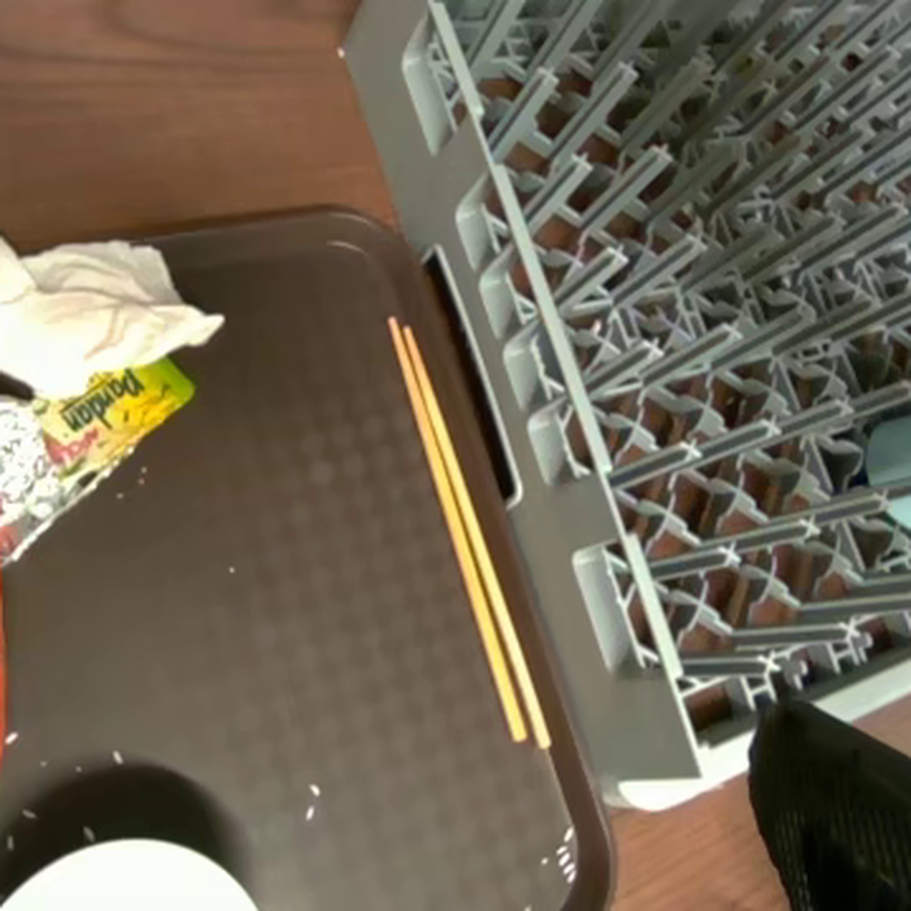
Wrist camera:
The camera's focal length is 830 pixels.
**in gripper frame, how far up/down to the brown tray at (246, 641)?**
Down by 7.3 inches

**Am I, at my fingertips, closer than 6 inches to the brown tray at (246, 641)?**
No

